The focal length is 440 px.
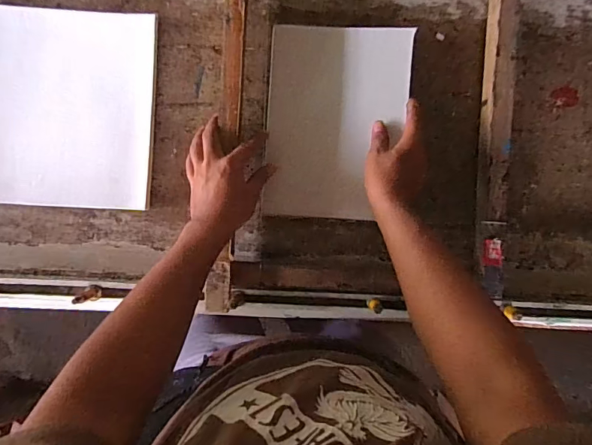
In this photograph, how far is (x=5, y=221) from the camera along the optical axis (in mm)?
623

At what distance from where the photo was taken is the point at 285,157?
0.633 m

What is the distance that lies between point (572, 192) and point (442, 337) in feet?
1.166

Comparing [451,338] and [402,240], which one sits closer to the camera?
[451,338]

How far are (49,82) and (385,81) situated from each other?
1.506ft

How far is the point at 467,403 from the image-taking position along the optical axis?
0.403 meters

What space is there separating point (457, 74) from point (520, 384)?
434 millimetres

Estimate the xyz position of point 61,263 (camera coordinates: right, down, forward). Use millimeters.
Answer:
(-331, 57, 629)

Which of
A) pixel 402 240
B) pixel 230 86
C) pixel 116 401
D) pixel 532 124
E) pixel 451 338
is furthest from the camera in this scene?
pixel 532 124

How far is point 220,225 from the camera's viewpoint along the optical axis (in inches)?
20.99

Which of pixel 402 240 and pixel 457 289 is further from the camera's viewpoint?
pixel 402 240

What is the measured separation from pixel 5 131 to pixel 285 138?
379 millimetres

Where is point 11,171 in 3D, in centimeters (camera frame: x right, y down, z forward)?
(-38.6, -7.0, 60.6)

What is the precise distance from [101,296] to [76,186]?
155mm

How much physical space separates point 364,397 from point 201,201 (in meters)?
0.302

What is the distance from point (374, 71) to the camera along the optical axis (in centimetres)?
60.8

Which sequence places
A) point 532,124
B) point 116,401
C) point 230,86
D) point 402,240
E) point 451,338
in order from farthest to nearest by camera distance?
point 532,124 > point 230,86 > point 402,240 > point 451,338 > point 116,401

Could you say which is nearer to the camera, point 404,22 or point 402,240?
point 402,240

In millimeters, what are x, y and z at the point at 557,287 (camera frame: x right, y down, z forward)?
(387, 96, 641)

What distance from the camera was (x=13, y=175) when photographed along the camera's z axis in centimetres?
60.6

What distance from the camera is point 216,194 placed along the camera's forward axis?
0.544 m

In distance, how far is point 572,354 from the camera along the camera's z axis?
1461 mm

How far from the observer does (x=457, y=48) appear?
0.628 meters
